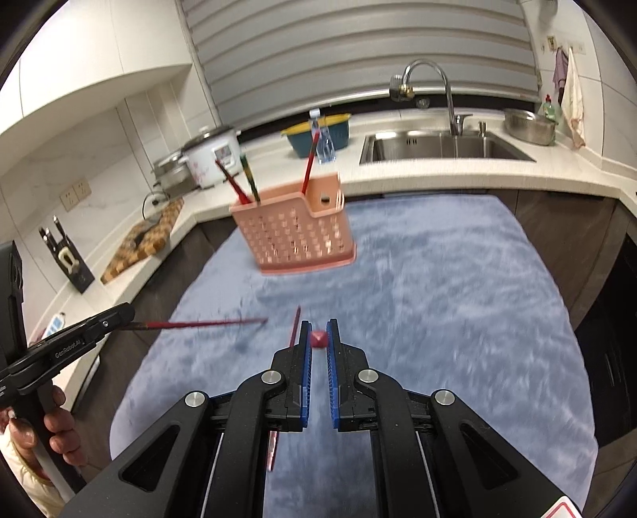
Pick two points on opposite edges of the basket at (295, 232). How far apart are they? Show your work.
True size ≈ 15.7 cm
Opposite edges: (282, 185), (303, 272)
Apparent size = √((303 − 282)² + (272 − 185)²) = 89 px
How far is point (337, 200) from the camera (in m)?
0.400
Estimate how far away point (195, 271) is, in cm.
77.4
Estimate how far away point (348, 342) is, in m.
0.300
